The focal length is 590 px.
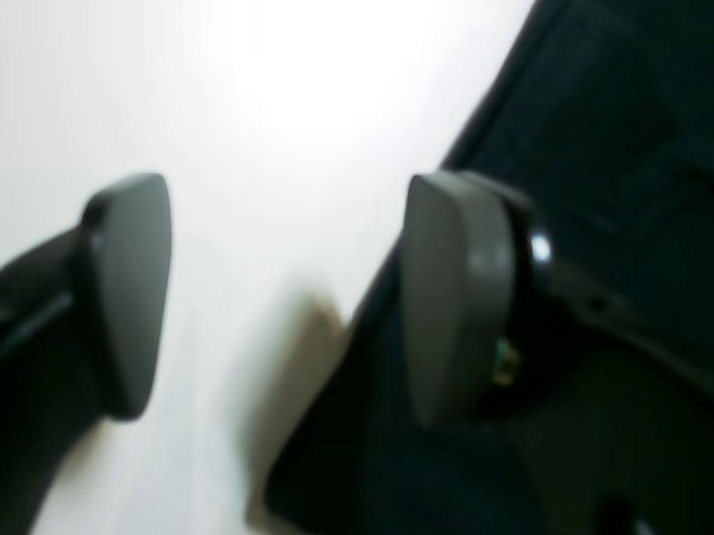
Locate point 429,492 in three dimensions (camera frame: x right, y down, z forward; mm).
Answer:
(19, 60, 163)

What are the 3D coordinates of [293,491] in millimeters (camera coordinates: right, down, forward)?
(-18, 62, 165)

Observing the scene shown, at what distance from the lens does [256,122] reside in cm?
16.2

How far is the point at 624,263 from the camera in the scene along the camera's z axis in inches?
7.29

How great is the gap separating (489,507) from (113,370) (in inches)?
4.57

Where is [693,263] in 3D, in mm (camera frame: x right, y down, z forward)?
(103, -1, 193)

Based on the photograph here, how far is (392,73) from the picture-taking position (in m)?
0.172

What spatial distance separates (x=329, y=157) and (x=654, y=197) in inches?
3.94

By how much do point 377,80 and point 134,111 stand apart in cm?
6.9

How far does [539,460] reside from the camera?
0.089 meters

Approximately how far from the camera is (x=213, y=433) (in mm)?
159

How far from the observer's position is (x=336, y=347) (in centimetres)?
16.8

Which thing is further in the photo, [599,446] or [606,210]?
[606,210]

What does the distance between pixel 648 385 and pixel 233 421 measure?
0.116 meters

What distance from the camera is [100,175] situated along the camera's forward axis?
15.0 cm

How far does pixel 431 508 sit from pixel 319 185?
93 mm

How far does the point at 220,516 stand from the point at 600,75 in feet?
0.561

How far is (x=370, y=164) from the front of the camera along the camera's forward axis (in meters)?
0.170

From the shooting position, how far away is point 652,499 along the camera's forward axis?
71 millimetres

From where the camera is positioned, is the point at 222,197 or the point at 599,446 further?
the point at 222,197
